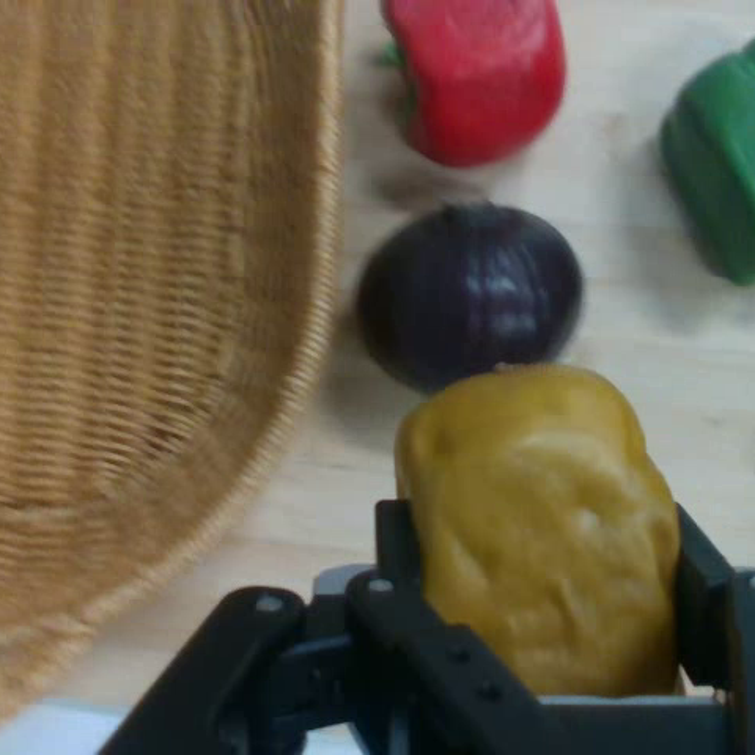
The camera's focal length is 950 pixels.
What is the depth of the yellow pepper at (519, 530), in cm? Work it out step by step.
Physical span ≈ 4.3 cm
Edge pixels: (416, 530), (680, 530)
Span in the image = 680 − 416 = 264 px
Distance = focal length × physical span / span in the image = 950 × 4.3 / 264 = 15.5 cm
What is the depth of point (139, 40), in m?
0.409
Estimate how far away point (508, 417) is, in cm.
16.3
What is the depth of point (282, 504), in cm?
37.8
